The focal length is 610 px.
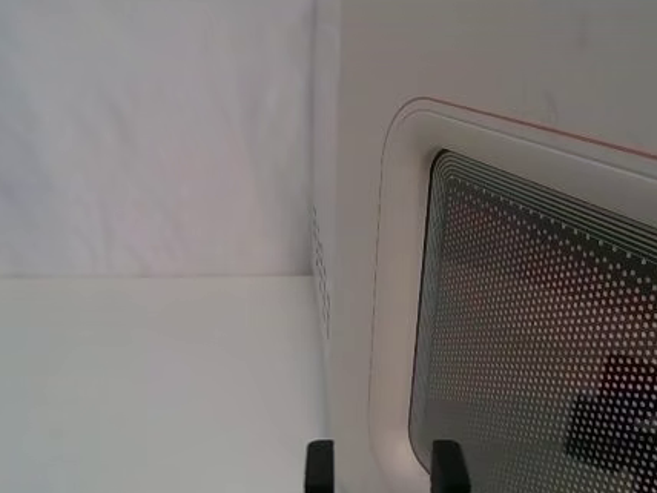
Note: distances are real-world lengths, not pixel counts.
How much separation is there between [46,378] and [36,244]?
7.30 inches

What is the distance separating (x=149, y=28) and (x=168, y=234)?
0.179 meters

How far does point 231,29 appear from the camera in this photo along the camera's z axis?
49.8 centimetres

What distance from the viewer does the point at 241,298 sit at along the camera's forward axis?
1.764 feet

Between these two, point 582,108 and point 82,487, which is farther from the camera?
point 82,487

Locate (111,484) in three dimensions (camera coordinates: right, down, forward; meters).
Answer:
(-0.117, 0.128, 0.329)

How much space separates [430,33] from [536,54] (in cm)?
4.7

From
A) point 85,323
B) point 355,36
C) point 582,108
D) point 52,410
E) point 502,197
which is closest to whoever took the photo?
point 582,108

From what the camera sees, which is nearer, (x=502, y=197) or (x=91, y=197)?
(x=502, y=197)

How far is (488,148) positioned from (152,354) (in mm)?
344

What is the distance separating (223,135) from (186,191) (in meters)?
0.061

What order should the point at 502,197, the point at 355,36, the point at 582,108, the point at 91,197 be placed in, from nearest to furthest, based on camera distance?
the point at 582,108, the point at 502,197, the point at 355,36, the point at 91,197

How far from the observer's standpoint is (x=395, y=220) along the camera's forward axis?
0.233 m

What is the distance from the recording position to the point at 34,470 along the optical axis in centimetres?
33.8

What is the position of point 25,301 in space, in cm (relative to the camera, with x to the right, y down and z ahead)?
(-26.1, 4.8, 53.0)

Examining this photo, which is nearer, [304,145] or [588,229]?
[588,229]

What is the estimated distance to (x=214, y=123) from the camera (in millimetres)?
529

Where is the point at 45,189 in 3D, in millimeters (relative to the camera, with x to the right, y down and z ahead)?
(-250, -50, 545)

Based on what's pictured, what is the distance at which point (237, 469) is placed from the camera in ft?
1.114

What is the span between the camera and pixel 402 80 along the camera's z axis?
21.1cm

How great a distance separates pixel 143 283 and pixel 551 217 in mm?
464

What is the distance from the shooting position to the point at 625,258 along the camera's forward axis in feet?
0.482

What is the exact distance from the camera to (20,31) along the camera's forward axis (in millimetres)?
492
